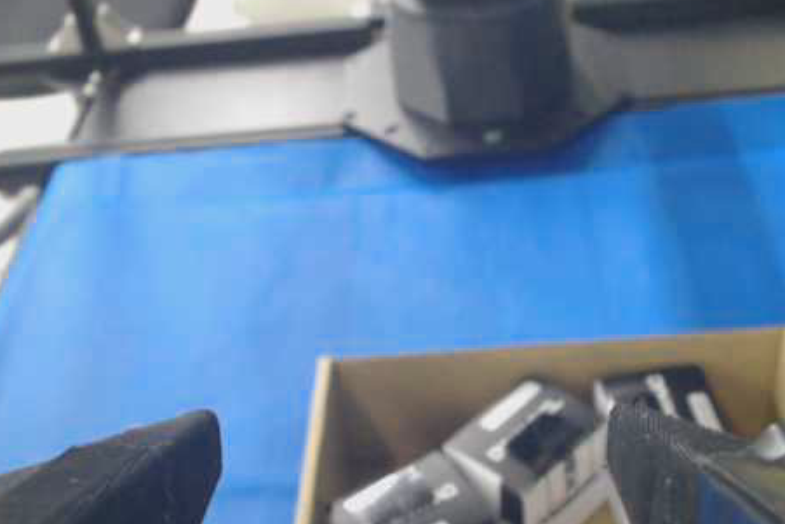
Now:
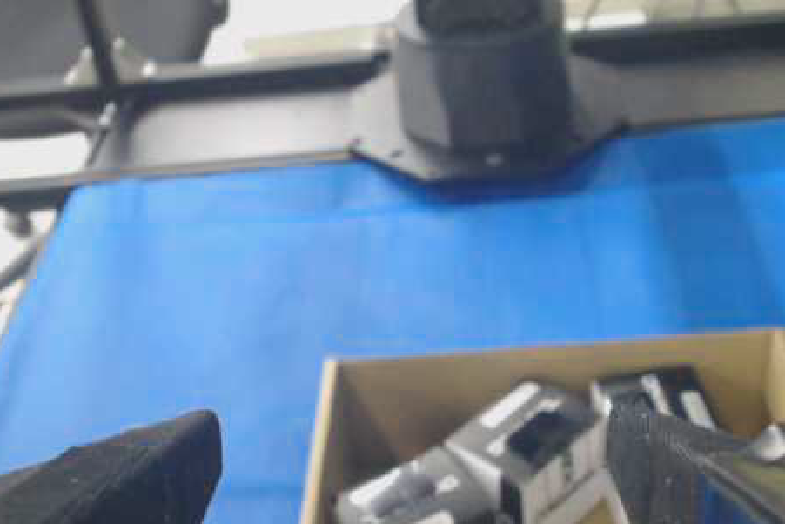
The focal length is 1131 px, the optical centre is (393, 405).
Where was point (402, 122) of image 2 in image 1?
[398, 95]
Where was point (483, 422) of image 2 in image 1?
[482, 425]
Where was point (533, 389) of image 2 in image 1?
[534, 389]
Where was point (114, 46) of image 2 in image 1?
[98, 11]
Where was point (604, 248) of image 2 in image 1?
[607, 231]
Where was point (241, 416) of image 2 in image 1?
[232, 411]
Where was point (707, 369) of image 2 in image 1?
[716, 369]
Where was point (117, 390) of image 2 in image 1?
[104, 382]
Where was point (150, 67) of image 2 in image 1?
[136, 34]
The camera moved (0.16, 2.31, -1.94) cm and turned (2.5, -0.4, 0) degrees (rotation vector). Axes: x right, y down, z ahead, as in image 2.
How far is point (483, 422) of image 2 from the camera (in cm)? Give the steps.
In image 1: (482, 425)
Lens distortion: small
With the camera's turn undone = (482, 425) rotated by (-2.5, 0.4, 0) degrees = (490, 474)
Shift in y = 474 - 422 = 52 px
Pixels from centre = 474 - 405 = 69 px
Depth = (focal length * move down - pixels from centre * move ahead) / shift = (1131 * 2.31 - 69 * (-1.94)) / 52 = (2612.61 - (-133.86)) / 52 = 2746.47 / 52 = 52.8 cm
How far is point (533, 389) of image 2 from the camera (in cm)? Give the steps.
In image 1: (534, 389)
Lens distortion: small
With the camera's turn undone = (534, 389) rotated by (-2.5, 0.4, 0) degrees = (542, 438)
Shift in y = 438 - 389 = 49 px
Pixels from centre = 438 - 405 = 33 px
Depth = (focal length * move down - pixels from centre * move ahead) / shift = (1131 * 2.31 - 33 * (-1.94)) / 49 = (2612.61 - (-64.02)) / 49 = 2676.63 / 49 = 54.6 cm
